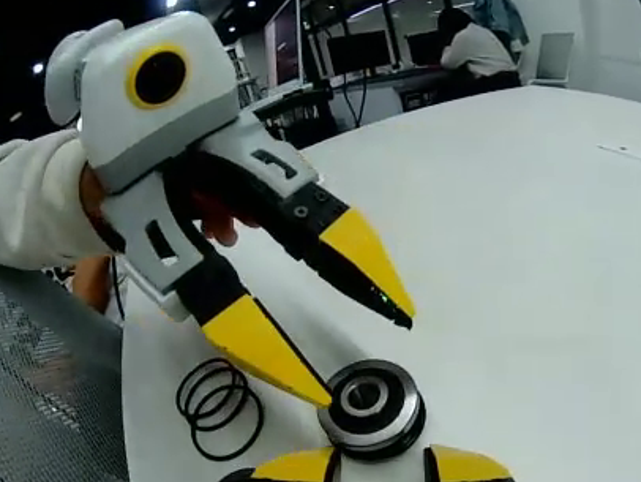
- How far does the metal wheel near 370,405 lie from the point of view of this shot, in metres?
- I'd estimate 0.117 metres.
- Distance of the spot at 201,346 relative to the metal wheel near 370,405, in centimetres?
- I get 14.1 centimetres.
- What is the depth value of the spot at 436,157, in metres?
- It's 0.393 metres away.
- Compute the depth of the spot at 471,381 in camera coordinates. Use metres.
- Maybe 0.128 metres.
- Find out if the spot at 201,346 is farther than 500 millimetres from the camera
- no
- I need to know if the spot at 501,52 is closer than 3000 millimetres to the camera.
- yes
